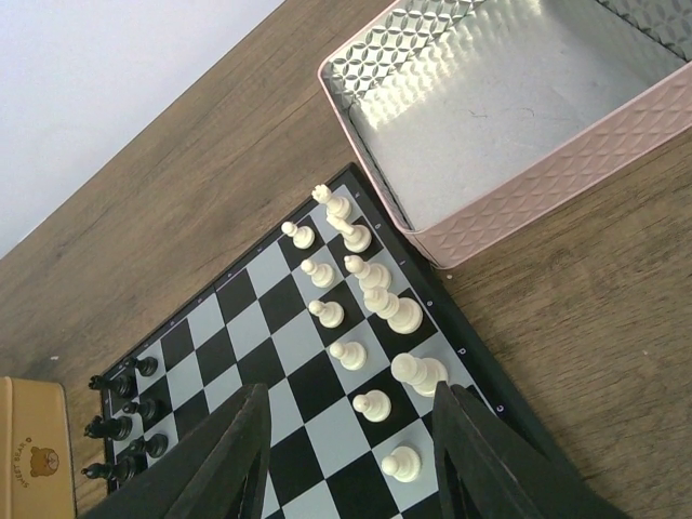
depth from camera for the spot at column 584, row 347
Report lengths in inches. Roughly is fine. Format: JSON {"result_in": 8}
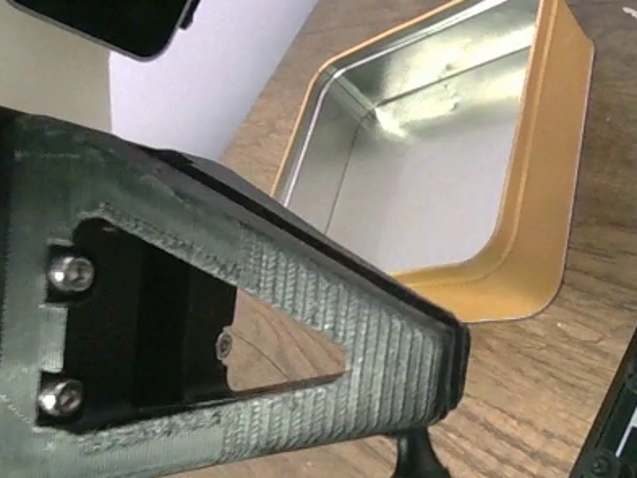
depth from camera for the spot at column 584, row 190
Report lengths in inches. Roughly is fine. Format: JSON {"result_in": 12}
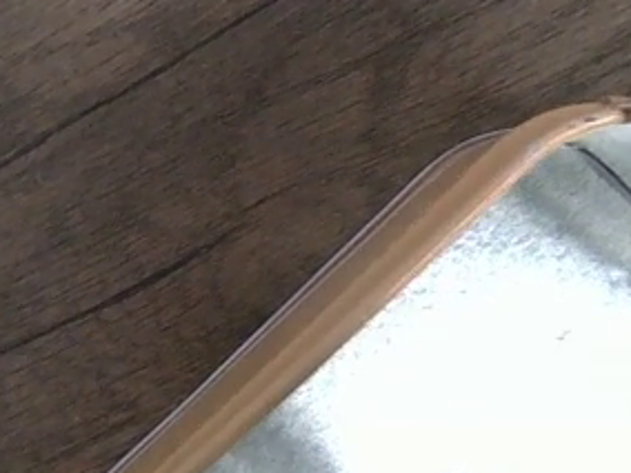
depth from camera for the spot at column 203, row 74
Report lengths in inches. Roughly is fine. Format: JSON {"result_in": 6}
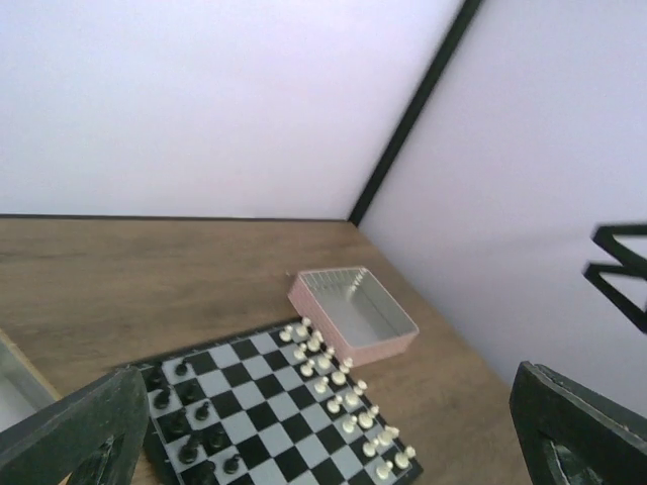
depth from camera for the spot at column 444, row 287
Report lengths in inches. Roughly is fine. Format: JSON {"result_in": 36}
